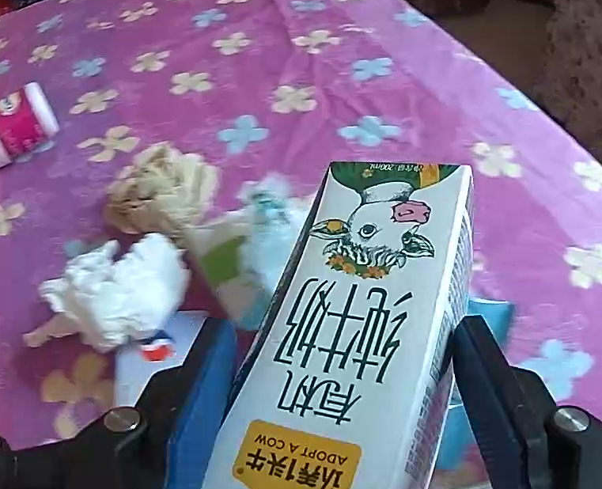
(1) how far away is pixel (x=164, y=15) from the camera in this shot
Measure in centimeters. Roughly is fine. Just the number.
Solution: 49
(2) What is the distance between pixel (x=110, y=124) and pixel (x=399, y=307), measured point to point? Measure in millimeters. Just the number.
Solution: 339
